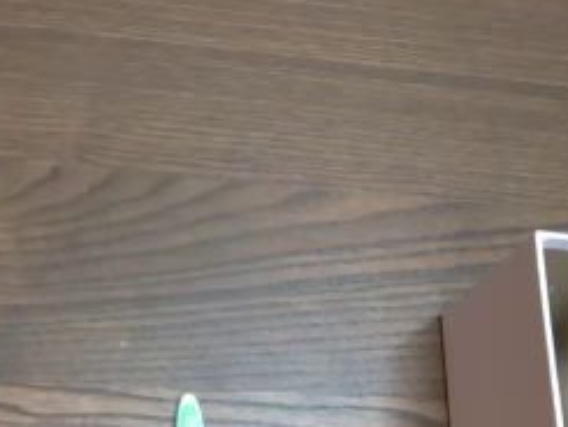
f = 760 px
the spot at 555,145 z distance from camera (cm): 48.1
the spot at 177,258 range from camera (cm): 39.4
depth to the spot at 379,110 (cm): 46.7
